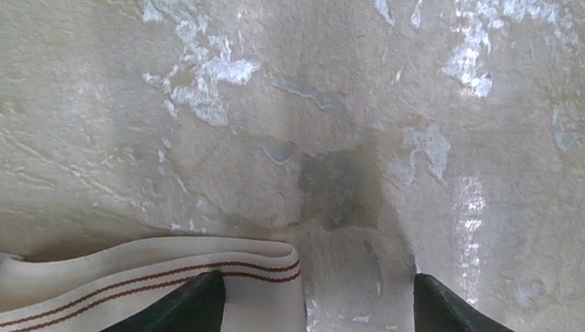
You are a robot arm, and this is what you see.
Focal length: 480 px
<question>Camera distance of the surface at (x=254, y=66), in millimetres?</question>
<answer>140</answer>
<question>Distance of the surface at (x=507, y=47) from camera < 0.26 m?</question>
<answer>Yes.</answer>
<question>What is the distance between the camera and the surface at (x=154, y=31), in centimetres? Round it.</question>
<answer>14</answer>
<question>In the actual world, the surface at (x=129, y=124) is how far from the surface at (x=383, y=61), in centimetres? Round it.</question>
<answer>8</answer>
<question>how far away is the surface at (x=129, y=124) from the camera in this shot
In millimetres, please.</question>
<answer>145</answer>
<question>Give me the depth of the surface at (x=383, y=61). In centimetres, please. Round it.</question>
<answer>14</answer>
